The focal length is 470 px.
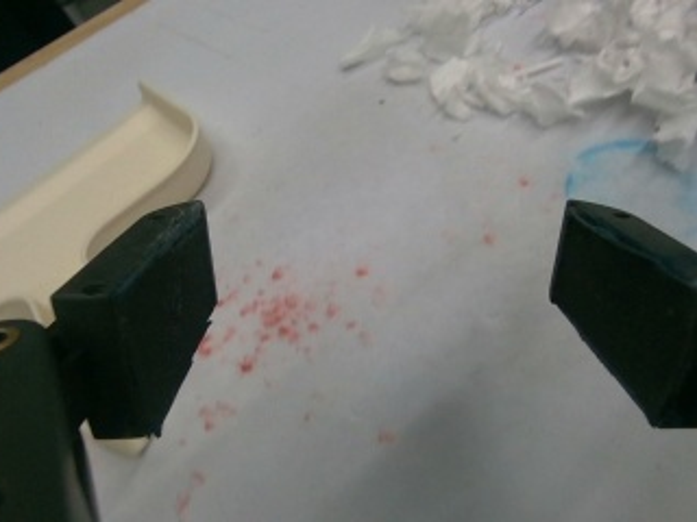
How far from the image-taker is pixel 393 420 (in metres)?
0.13

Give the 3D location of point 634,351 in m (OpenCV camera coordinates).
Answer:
(0.049, 0.015, 0.079)

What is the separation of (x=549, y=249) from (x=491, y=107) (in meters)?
0.07

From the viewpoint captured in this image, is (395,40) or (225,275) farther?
(395,40)

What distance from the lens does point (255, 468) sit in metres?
0.14

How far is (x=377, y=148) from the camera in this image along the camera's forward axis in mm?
202

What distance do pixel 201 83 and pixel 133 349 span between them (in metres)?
0.24

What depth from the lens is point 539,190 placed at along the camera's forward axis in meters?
0.17

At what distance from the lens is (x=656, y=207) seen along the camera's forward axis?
0.495 ft

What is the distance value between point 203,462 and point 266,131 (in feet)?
0.50

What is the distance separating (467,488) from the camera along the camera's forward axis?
118 mm

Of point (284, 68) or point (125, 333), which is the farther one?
point (284, 68)

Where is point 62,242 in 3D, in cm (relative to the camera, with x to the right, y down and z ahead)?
(-13.2, -0.9, 21.9)

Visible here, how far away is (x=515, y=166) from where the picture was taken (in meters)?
0.18

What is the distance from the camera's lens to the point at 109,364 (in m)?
0.07

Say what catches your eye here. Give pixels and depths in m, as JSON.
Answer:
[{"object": "dustpan", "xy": [38, 229], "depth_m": 0.230}]

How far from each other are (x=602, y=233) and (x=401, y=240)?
0.09 meters

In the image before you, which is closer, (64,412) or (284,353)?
(64,412)
